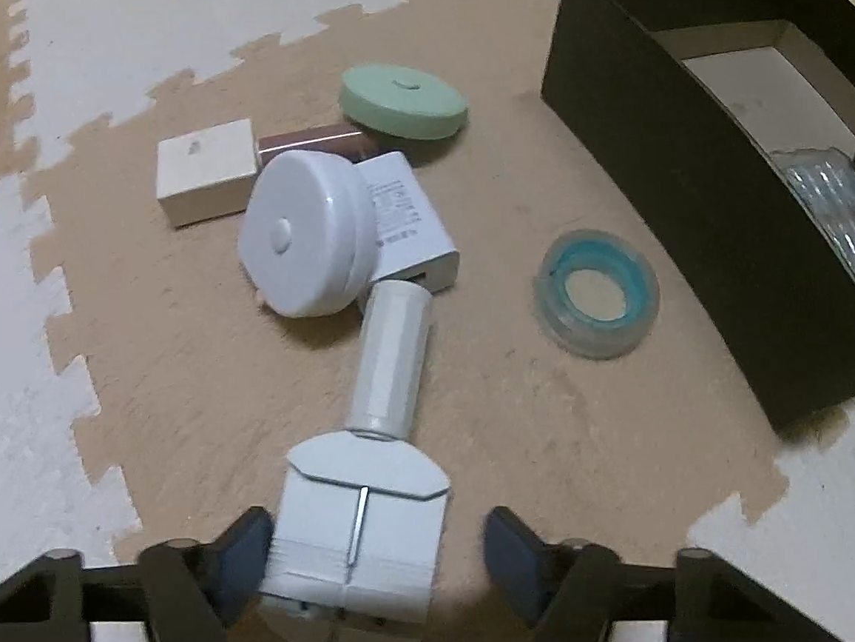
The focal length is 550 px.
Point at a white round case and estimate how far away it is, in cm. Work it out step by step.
Pixel: (304, 235)
Opposite edges: (308, 150), (308, 317)
Size in pixels = 317 − 150 = 167 px
True size ≈ 5.0 cm
Depth = focal length × true size / size in pixels = 550 × 5.0 / 167 = 16.5 cm
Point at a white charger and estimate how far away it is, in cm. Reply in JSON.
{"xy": [411, 221], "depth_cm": 17.2}
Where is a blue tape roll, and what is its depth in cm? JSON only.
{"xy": [596, 295], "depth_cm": 18.3}
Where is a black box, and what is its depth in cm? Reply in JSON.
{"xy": [714, 176], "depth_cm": 14.4}
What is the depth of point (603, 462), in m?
0.169
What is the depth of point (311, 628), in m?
0.142
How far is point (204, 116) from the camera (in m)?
0.222
